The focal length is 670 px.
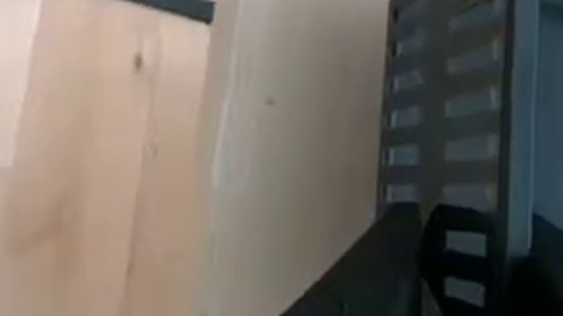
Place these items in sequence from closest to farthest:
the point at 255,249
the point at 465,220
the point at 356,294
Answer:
the point at 356,294 < the point at 465,220 < the point at 255,249

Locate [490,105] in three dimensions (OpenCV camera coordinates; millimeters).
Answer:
(30, -7, 91)

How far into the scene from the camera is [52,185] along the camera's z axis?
0.268m

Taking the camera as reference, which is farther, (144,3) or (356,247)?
(144,3)

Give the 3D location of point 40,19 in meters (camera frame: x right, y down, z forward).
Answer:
(-0.090, -0.053, 0.266)

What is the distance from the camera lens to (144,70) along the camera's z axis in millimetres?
287

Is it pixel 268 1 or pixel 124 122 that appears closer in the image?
pixel 268 1

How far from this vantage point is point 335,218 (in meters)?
0.154

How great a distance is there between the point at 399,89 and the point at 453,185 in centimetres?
3.2

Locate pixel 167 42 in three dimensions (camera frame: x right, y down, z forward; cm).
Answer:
(-4.7, -5.0, 29.2)

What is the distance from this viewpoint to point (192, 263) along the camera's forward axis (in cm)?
14.1

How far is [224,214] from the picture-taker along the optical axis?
0.140 meters

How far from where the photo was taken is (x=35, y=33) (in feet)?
0.869

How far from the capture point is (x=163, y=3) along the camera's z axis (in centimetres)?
29.0

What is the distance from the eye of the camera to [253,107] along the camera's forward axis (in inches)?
5.65

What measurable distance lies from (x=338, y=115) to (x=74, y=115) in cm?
14.9

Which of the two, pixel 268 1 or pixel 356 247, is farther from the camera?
pixel 268 1

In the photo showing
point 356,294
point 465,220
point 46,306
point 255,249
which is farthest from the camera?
point 46,306

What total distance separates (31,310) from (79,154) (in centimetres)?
5.9

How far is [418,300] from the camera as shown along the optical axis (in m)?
0.090

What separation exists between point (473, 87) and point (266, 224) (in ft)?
0.206

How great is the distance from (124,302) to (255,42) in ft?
0.561

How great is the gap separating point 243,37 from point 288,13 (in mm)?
13
